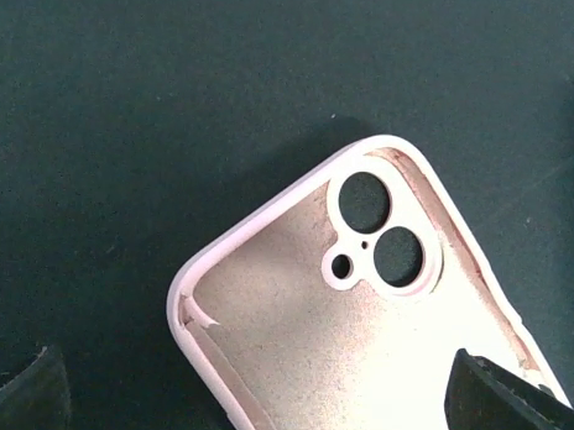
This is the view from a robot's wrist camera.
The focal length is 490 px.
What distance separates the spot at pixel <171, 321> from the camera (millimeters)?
I'd say 109 millimeters.

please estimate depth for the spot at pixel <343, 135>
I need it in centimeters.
Estimated at 13.1 centimeters.

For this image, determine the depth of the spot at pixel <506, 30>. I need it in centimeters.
The spot at pixel <506, 30> sits about 15.8 centimeters away.

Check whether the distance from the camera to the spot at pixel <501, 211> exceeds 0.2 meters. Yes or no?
no

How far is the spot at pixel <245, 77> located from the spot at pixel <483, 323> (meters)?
About 0.097 meters.

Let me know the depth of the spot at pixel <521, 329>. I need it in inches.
Roughly 5.9 inches from the viewpoint.

